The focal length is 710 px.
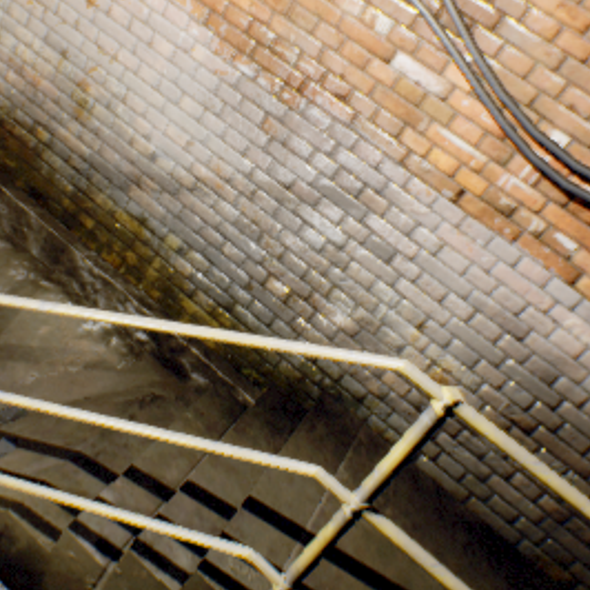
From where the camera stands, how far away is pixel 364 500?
237cm

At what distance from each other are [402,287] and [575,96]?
122cm

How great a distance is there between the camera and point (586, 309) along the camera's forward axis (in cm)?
331

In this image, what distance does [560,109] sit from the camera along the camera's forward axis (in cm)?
298

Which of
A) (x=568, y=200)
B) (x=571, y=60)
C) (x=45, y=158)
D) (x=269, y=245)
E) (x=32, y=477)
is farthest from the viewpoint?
(x=45, y=158)

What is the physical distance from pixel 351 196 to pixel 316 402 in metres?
1.12

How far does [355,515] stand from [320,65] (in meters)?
2.02

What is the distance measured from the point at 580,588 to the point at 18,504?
2.72 metres

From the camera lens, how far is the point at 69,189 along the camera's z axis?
4205 mm

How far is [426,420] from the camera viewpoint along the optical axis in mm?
2191

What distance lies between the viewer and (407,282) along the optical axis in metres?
3.60

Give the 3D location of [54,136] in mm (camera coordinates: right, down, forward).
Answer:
(-1449, -965, 4109)

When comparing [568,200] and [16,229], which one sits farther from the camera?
[16,229]

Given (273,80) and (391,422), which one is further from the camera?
(391,422)

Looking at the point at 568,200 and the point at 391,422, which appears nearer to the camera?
the point at 568,200

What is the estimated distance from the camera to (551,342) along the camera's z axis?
3.43 metres

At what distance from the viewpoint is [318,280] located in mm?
3784

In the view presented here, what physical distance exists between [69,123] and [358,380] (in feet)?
7.24

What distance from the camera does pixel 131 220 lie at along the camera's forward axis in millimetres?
4110

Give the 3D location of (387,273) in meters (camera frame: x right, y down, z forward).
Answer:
(0.46, -0.13, 3.62)

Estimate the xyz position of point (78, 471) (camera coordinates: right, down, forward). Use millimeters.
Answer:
(-1012, 788, 3444)

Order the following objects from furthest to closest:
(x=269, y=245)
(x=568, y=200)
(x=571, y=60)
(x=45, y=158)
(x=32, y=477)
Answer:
(x=45, y=158) → (x=269, y=245) → (x=32, y=477) → (x=568, y=200) → (x=571, y=60)

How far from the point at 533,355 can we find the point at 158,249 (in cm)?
208
